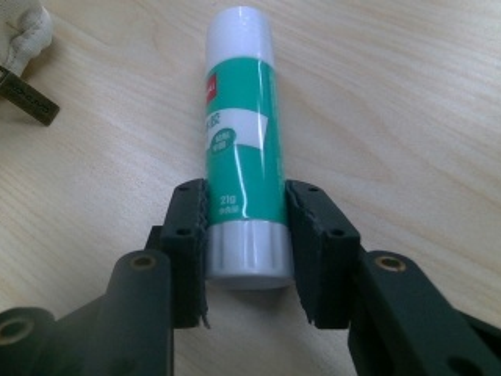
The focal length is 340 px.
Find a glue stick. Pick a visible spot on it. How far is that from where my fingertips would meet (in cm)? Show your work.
Where the fingertips would meet: at (242, 207), depth ≈ 11.2 cm
Glue stick: at (249, 249), depth ≈ 8.1 cm
Forward = object depth - fingertip depth = 8.1 - 11.2 = -3.1 cm
Right of the fingertips ≈ -0.1 cm
Down from the fingertips ≈ 0.8 cm
Straight-line distance = √(forward² + right² + down²) = √((-3.1)² + (-0.1)² + 0.8²) = 3.2 cm
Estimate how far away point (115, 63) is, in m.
0.147
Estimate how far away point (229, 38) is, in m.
0.111
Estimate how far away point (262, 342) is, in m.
0.101
